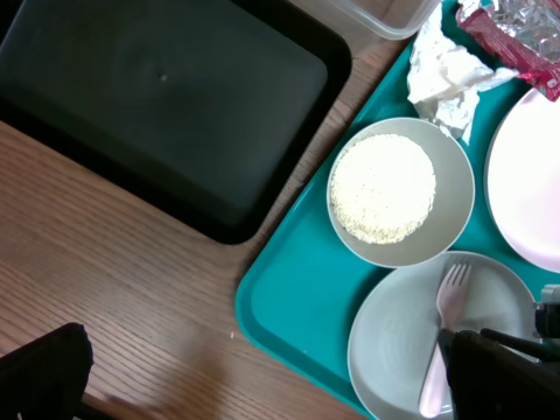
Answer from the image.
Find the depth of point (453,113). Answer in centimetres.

Maybe 28.9 cm.

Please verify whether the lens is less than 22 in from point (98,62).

yes

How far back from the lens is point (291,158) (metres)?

Approximately 0.336 m.

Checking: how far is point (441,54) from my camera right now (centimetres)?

About 31.1 cm from the camera.

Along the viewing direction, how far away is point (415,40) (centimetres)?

Approximately 30.7 cm.

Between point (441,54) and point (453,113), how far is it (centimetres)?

I get 5.9 cm.

